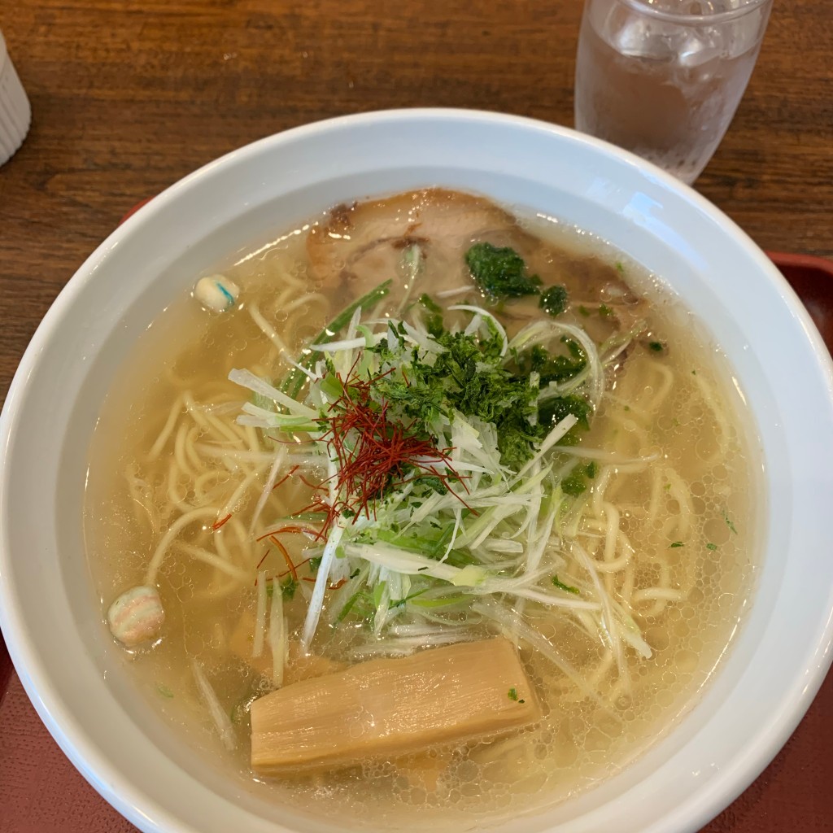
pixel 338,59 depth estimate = 13 inches
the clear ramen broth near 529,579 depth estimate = 9 inches
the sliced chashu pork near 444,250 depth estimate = 11 inches
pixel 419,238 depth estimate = 11 inches
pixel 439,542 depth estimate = 9 inches
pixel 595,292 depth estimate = 10 inches
